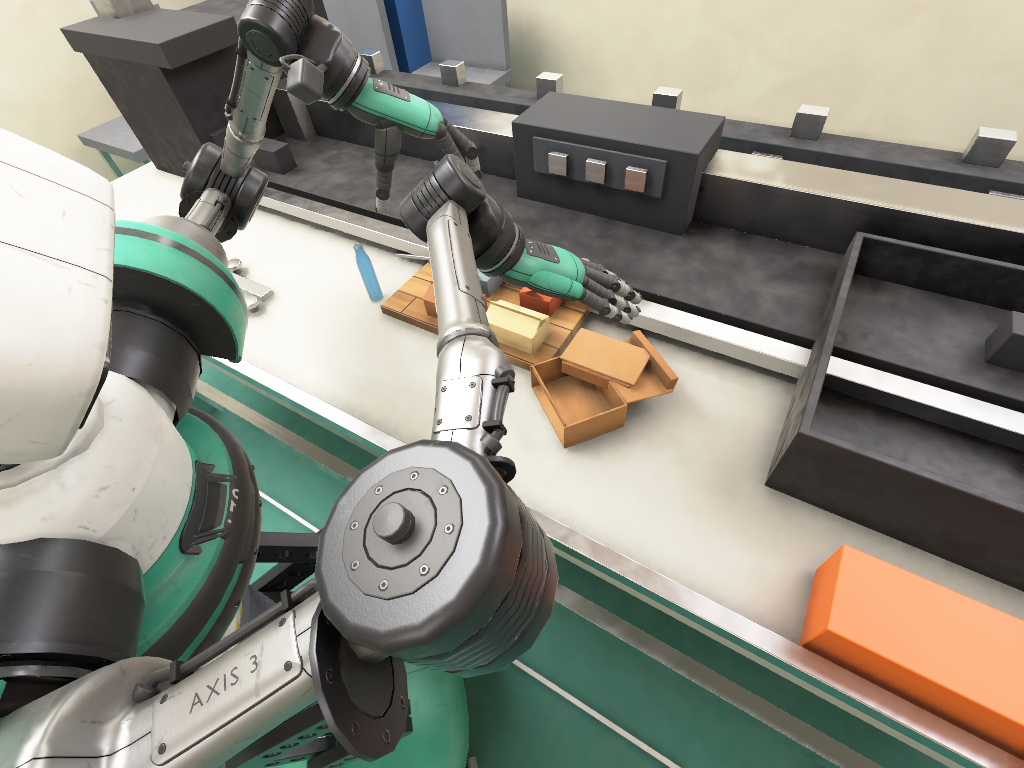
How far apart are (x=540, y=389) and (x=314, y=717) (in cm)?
53.6

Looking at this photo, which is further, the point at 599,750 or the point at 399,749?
the point at 599,750

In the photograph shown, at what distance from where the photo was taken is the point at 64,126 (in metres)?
2.516

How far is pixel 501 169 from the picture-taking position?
1.144 m

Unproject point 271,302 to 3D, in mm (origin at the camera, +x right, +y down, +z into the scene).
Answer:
(-495, -168, 1022)

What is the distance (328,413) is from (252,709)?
1.964 ft

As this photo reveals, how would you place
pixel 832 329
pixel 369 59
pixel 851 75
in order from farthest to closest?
pixel 851 75, pixel 369 59, pixel 832 329

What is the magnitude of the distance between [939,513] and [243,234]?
1.393m

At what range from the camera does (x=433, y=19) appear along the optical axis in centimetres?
256.5

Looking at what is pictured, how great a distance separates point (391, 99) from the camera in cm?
53.2

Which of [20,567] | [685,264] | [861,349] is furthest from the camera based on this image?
[685,264]

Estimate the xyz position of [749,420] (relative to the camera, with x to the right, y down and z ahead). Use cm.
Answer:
(35.7, 5.5, 74.8)

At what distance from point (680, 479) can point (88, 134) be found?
126.26 inches

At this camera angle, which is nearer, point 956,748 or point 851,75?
point 956,748

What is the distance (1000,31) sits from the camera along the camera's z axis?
6.260 ft

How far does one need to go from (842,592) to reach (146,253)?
2.466ft

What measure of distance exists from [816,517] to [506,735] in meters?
0.925

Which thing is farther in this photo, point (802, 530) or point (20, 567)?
point (802, 530)

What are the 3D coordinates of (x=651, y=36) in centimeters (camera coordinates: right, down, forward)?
(70.8, -176.4, 252.2)

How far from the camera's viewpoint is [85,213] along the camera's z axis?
282mm

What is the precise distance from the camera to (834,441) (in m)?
0.567

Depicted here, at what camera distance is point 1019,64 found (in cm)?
194.1

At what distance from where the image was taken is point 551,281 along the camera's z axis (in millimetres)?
509
